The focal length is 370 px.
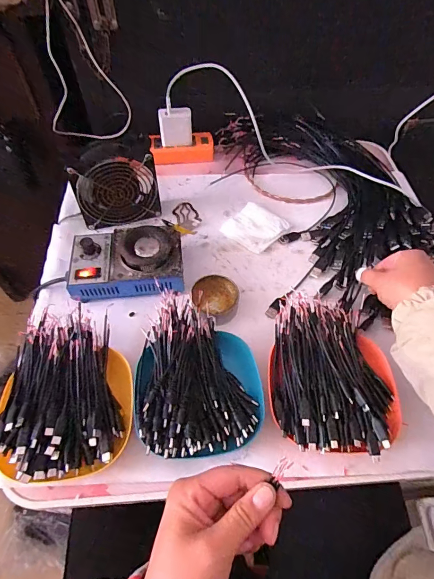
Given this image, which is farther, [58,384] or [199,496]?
[58,384]

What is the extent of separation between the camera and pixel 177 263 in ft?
1.624

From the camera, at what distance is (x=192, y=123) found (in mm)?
659

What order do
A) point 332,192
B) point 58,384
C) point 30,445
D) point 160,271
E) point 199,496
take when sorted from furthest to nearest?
point 332,192 > point 160,271 > point 58,384 > point 30,445 > point 199,496

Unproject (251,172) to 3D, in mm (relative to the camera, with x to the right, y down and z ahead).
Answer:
(61, -209, 657)

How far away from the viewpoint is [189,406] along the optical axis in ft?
1.233

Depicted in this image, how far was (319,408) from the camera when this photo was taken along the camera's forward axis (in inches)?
14.86

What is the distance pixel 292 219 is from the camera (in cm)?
59.0

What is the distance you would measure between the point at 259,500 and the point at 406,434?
223 millimetres

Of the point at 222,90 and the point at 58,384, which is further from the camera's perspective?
the point at 222,90

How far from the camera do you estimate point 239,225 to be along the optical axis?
1.905ft

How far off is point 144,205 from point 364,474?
461 mm

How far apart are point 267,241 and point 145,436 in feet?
1.076

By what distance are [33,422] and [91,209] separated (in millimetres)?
314

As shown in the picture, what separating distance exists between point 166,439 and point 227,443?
65 millimetres

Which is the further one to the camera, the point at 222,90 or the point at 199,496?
the point at 222,90

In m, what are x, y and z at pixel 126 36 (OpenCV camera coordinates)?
(-0.136, -0.381, 0.553)

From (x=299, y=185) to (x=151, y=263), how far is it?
1.031 ft

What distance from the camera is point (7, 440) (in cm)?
35.6

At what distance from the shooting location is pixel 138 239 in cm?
49.3

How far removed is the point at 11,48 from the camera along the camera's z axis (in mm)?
561

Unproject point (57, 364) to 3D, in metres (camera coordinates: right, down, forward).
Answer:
(-0.176, 0.083, 0.407)

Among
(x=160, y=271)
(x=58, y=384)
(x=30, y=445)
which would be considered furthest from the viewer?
(x=160, y=271)
